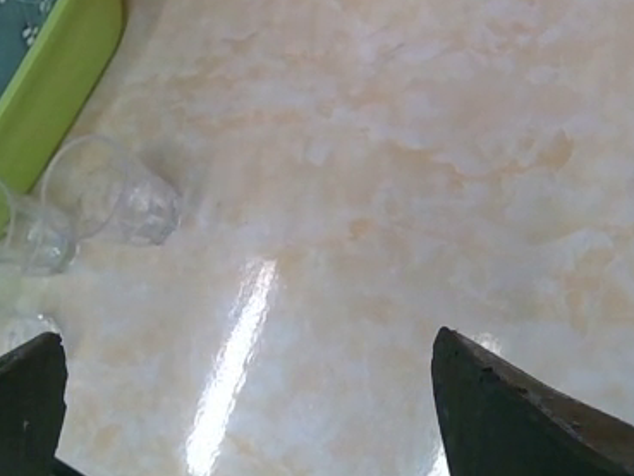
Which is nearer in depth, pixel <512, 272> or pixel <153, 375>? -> Pixel <512, 272>.
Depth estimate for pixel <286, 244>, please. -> 407 millimetres.
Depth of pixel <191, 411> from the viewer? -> 407 millimetres.
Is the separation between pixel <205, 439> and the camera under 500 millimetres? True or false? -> True.
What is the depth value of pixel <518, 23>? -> 383 millimetres.
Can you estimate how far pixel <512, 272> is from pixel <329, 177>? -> 119 millimetres.
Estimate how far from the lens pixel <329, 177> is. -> 406 millimetres.
